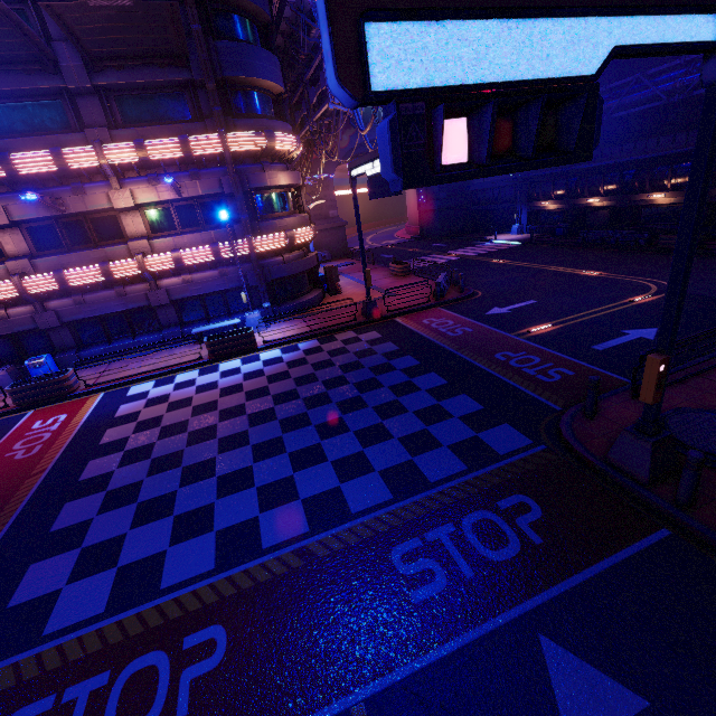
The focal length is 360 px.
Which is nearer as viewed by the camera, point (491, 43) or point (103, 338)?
point (491, 43)

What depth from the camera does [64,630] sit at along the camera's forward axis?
234 inches

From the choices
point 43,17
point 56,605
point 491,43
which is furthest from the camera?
point 43,17

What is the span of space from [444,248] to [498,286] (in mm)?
18268

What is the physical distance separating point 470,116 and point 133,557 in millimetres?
9187

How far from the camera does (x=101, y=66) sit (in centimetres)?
1495

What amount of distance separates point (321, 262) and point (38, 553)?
36013 mm

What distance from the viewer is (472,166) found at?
3.76m

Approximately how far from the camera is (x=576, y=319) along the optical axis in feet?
49.0

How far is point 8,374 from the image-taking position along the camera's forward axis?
1633 cm

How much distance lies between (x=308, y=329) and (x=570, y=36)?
51.3 feet

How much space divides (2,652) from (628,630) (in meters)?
9.44

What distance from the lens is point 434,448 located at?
8781 mm

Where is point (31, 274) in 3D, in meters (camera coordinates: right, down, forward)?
(-14.97, -3.83, 16.44)

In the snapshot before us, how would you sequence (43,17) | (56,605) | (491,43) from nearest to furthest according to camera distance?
(491,43)
(56,605)
(43,17)

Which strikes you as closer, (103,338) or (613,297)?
(613,297)

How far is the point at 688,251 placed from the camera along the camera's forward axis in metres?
5.38

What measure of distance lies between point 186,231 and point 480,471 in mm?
18106

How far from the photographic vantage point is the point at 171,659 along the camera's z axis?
17.4ft

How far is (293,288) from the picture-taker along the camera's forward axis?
2186 cm

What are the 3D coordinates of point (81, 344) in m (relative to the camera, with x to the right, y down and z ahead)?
(-14.37, -0.73, 18.58)

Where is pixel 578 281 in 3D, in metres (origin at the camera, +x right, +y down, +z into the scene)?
(12.28, -4.26, 19.89)
